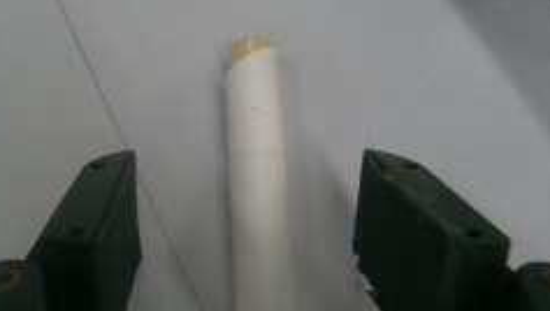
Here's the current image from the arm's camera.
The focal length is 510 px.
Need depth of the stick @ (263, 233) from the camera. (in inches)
approx. 4.3 in
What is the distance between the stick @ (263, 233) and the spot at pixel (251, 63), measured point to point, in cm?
approx. 3.8 cm
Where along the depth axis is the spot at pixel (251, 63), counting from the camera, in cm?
approx. 11.6 cm
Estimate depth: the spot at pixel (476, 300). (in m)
approx. 0.073 m
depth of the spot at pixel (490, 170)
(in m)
approx. 0.126 m
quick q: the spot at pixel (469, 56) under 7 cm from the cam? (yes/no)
no
